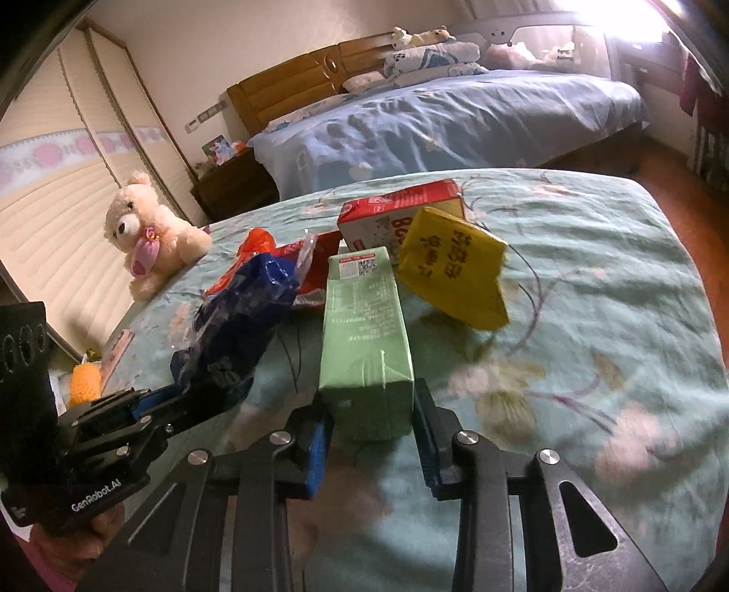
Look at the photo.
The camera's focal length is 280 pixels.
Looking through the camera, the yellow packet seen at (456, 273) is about 13 cm away.
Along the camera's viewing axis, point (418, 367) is 14 cm out.
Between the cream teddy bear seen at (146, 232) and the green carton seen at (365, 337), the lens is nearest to the green carton.
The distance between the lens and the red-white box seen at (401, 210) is 17 cm.
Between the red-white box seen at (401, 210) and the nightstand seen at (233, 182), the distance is 211 cm.
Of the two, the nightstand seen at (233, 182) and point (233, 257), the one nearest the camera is point (233, 257).
